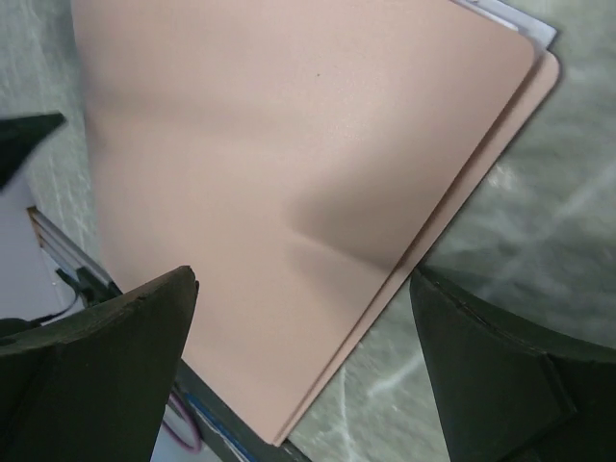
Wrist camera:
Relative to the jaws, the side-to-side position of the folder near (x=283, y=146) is 0.01 metres left.
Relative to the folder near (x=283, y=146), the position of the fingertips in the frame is lower.
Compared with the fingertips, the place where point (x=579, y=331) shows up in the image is lower.
